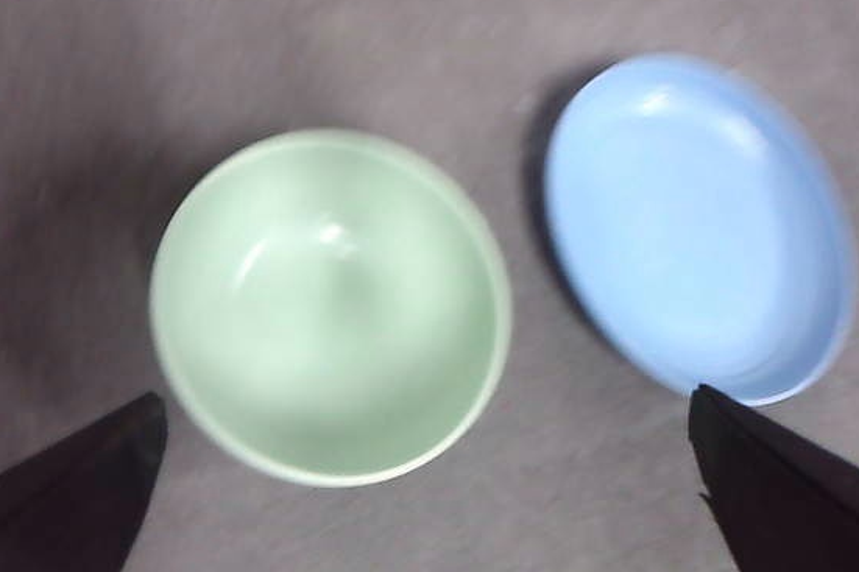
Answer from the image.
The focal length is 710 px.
**Question:** If the plate seen at (700, 228) were pushed directly toward the centre of the photo, which way would it move in the image, right or left?
**Answer:** Left.

**Question:** Which half of a non-mirrored copy of this photo contains the plate seen at (700, 228), right or left?
**Answer:** Right.

